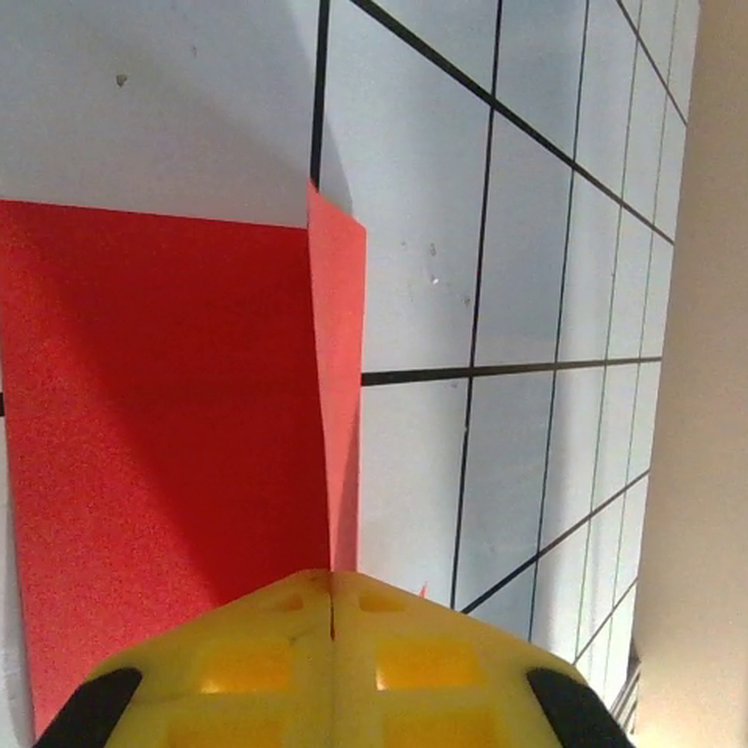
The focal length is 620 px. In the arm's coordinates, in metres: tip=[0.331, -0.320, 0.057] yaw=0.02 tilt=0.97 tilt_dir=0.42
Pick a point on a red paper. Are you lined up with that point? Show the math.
Red paper: pixel (181, 351)
Where the gripper would land if lowered vertically: (136, 532)
Offset right in the image: about 0.012 m
Offset up in the image: about 0.035 m
Image right, in the arm's axes = (cos(yaw), sin(yaw)) = (cos(0.02), sin(0.02)) = (1.000, 0.020)
Image up, in the arm's axes = (-sin(yaw), cos(yaw)) = (-0.020, 1.000)
Move = offset right * image right + offset up * image up = 0.012 * (1.000, 0.020) + 0.035 * (-0.020, 1.000) = (0.011, 0.035) m
New position = tip + move = (0.331, -0.320) + (0.011, 0.035) = (0.342, -0.285) m
Distance to move = sqrt(0.011^2 + 0.035^2) = 0.037 m
Lined up (within 0.02 m)? 0.037 >= 0.02, so no
